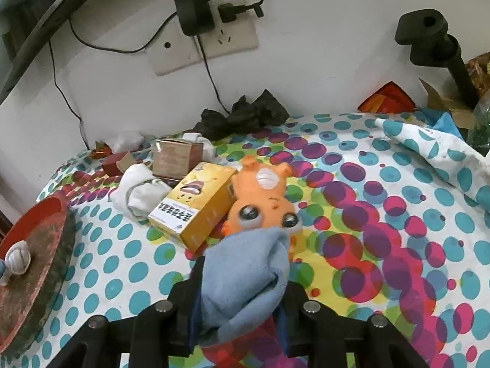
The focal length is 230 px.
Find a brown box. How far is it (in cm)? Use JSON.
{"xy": [177, 157], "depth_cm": 23.2}
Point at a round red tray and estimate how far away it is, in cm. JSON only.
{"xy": [50, 230], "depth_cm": 31.0}
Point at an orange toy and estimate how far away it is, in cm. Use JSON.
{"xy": [262, 205], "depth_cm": 15.3}
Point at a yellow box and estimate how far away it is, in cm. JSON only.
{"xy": [190, 212], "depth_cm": 19.1}
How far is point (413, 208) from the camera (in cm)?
15.6
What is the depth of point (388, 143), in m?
0.222
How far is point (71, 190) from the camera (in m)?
0.387
